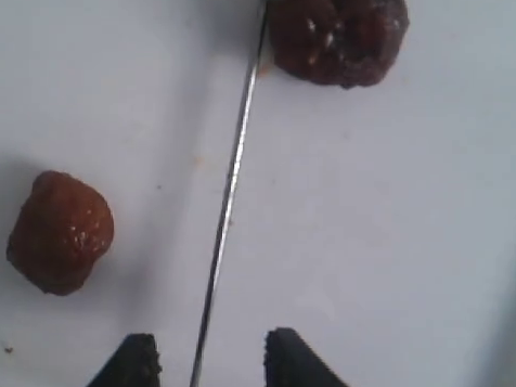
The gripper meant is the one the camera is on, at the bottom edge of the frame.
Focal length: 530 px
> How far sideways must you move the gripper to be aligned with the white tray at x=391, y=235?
2 inches right
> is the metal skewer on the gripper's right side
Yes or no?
yes
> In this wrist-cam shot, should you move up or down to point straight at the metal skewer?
up
